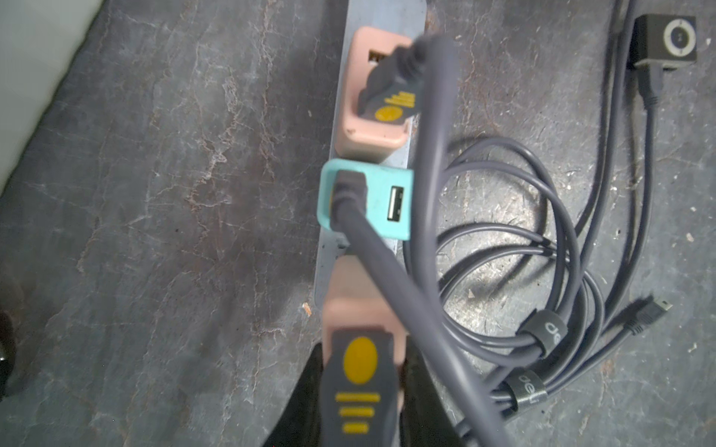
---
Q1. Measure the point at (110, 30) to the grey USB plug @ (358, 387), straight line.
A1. 23.6 centimetres

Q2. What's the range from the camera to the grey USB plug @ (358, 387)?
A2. 6.1 centimetres

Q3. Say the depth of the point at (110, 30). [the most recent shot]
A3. 15.6 centimetres

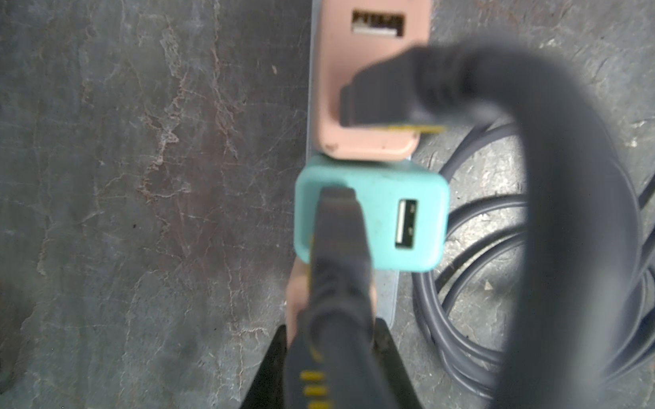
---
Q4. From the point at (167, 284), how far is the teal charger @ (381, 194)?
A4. 14.5 centimetres

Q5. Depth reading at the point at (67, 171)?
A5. 14.3 centimetres

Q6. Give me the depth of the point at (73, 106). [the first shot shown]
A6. 15.6 centimetres

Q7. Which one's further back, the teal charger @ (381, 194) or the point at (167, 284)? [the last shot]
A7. the point at (167, 284)

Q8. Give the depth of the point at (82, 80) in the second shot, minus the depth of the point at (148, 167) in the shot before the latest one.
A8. -2.6 centimetres

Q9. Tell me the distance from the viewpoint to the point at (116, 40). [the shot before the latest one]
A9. 15.6 centimetres

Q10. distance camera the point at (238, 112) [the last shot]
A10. 13.4 centimetres

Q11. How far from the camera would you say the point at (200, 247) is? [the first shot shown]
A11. 16.2 centimetres

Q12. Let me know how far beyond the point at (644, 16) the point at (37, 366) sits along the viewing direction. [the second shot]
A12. 5.1 centimetres

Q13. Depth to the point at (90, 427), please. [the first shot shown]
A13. 16.1 centimetres

